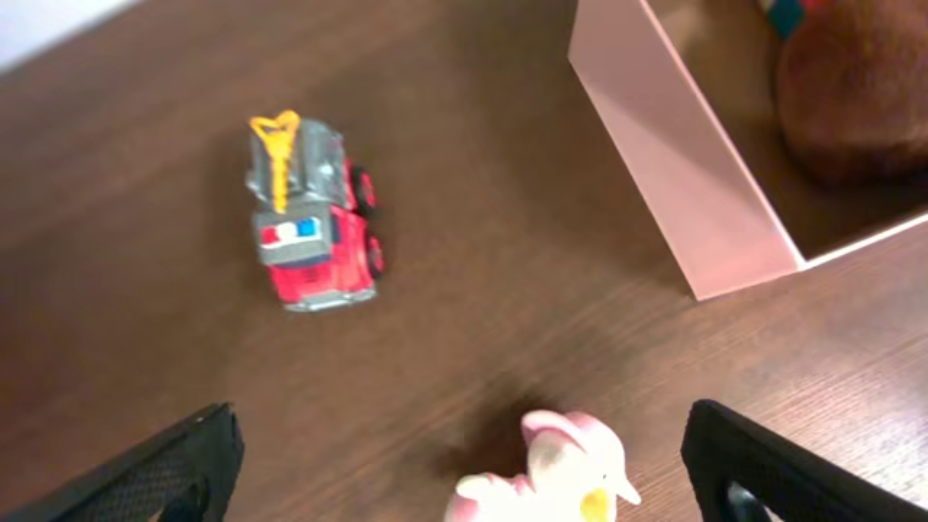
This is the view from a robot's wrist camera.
If this image loads line by line from the top down, which of the fuzzy brown plush animal or the pink-and-white duck toy appears on screen first?
Options: the pink-and-white duck toy | the fuzzy brown plush animal
Answer: the fuzzy brown plush animal
Looking from the camera, on which side of the fuzzy brown plush animal would you fail to find the red toy fire truck, left or right?
Options: right | left
Answer: right
When a scanner sweeps this picture from top to bottom, does it reach the fuzzy brown plush animal earlier than the red toy fire truck?
Options: no | yes
Answer: yes
Suppose I mirror this picture across its horizontal axis. Would the red toy fire truck then appear on the left or right?
Options: left | right
Answer: left
If the pink-and-white duck toy stays put and the fuzzy brown plush animal is nudged so they touch, which way is the fuzzy brown plush animal nudged, right or left, as the camera sees it?
Options: left | right
Answer: left
Rotate this image 180 degrees: would the red toy fire truck then appear higher than the pink-and-white duck toy?
Options: no | yes
Answer: no
